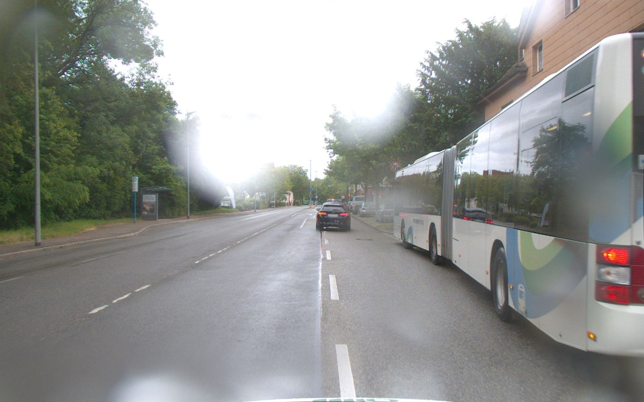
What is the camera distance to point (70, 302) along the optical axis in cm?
770

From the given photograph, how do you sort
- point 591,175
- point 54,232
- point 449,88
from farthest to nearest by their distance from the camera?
point 449,88
point 54,232
point 591,175

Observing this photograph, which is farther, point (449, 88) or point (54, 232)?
point (449, 88)

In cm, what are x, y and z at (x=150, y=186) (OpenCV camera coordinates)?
(-1712, -101, 5246)

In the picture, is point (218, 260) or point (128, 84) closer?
point (218, 260)

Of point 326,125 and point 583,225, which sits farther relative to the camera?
point 326,125

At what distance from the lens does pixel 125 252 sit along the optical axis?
1614cm

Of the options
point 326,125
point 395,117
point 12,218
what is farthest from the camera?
point 326,125

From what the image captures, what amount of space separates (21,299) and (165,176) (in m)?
46.7

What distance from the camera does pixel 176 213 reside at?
54986 mm

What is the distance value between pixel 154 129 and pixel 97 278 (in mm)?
49207

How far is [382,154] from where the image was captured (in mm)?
36612

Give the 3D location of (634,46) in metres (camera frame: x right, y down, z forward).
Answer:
(2.26, -1.07, 3.99)

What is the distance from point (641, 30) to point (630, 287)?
179cm

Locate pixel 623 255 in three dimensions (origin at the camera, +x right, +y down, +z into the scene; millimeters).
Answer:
(2186, 405, 3996)

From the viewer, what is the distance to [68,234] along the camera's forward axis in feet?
82.5

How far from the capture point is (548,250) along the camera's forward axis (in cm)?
530

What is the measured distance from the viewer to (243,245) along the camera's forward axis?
18.5 metres

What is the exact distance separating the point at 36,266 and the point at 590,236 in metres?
12.3

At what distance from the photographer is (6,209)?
24229 mm

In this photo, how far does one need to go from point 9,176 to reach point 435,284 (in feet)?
77.7

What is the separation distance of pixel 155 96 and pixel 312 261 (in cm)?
3154

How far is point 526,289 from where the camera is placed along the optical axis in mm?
6092
